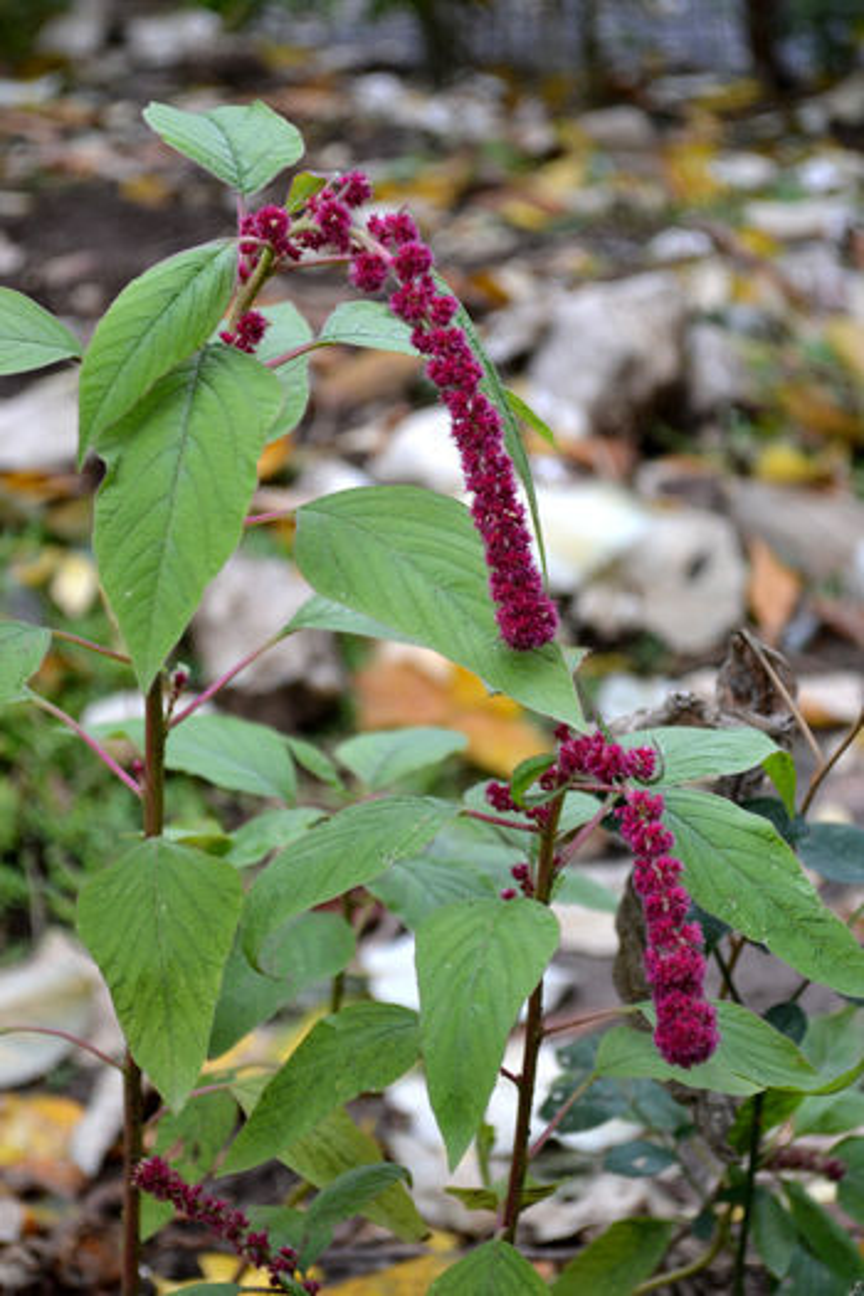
- For my lab report, what is the width of the rock at (608, 354)? Measure in inches. Round it. Digits only.
= 6
- How much does the pink flower cluster at (445, 373) measure along its longest side? Measure in inches. Round it. Digits only.
= 6
- How far from the camera would you say the green leaf at (178, 494) is? Measure in inches. Round it. Digits only.
= 26
- How far into the scene is the flower bud cluster at (648, 877), counting from the camera? Measure in inches. Round it. Digits only.
= 26
- Please tell me how long the green leaf at (178, 494) is. Measure in inches. Round it. Digits only.
= 4
- What's the distance from my viewpoint to the rock at (608, 354)? Measure in inches. Round it. Digits only.
= 71
